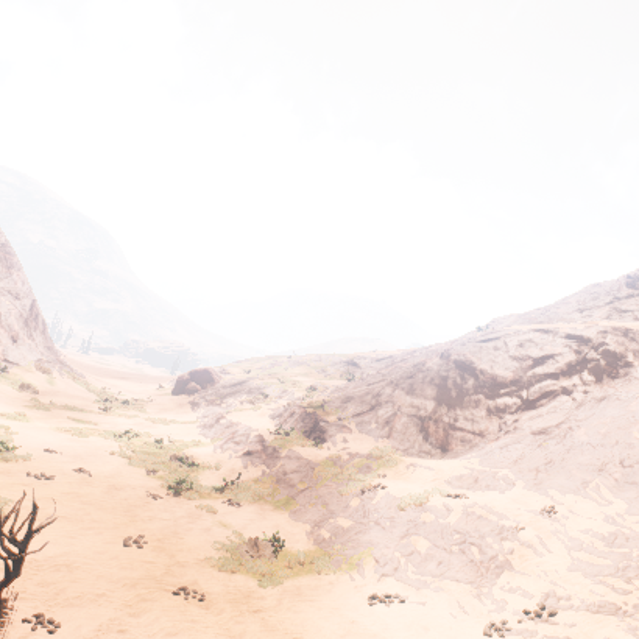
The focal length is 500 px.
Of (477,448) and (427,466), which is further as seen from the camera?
(477,448)

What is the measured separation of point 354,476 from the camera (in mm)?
19358

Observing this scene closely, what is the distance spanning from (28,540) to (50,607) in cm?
145

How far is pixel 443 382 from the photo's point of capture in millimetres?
27336

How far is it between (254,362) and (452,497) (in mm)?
41210

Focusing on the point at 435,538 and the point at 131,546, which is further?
the point at 435,538

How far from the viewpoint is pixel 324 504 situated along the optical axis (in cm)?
1836

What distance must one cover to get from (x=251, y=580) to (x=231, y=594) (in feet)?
3.37

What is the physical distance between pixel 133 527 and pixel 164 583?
10.5 ft

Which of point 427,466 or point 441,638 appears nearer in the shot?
point 441,638

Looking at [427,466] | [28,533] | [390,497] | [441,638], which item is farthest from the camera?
[427,466]

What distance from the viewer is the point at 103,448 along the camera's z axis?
74.5ft

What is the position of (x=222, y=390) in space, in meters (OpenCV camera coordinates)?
(-7.95, 5.53, 42.29)

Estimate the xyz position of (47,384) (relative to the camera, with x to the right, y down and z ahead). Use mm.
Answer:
(-18248, 4101, 34736)

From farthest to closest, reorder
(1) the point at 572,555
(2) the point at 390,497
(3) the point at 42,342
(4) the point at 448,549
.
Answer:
(3) the point at 42,342
(2) the point at 390,497
(4) the point at 448,549
(1) the point at 572,555

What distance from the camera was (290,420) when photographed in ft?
94.0

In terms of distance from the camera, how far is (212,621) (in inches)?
418

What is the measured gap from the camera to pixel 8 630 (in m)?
9.03

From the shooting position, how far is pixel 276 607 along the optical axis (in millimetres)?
11748

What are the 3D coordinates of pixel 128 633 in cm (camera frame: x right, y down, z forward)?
(-334, 541, 970)

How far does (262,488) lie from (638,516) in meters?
12.5

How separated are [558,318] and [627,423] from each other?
21.2 meters

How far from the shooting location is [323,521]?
17.0 metres
